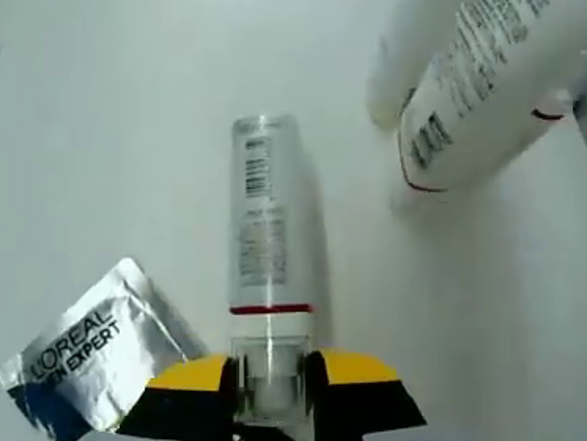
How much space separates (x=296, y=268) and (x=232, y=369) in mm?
41

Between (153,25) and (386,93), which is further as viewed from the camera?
(153,25)

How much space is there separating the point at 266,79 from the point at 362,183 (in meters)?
0.092

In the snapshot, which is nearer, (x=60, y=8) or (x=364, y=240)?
(x=364, y=240)

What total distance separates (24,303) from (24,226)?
0.049 m

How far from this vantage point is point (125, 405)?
0.134 m

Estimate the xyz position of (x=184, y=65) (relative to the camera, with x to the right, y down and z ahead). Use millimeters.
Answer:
(-73, -107, 204)

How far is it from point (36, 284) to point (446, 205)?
24.6cm

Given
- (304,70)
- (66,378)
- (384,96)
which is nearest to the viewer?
(66,378)

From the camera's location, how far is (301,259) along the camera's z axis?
11.7cm

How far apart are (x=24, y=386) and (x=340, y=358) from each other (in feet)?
0.578

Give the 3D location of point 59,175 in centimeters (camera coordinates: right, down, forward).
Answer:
(-14.7, -2.7, 17.1)

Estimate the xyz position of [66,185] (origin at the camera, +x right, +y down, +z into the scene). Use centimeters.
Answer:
(-13.8, -2.0, 16.9)

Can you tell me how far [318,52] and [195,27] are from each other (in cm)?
9.7

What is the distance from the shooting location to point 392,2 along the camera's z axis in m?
0.249

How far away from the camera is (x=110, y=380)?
0.453ft

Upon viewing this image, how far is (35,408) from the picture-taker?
0.123m

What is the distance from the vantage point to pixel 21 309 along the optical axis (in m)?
0.142

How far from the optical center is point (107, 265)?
0.158m

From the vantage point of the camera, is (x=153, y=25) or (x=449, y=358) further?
(x=153, y=25)

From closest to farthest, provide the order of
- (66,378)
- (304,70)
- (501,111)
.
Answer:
(501,111)
(66,378)
(304,70)

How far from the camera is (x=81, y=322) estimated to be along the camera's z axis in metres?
0.145

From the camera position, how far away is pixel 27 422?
4.74 inches
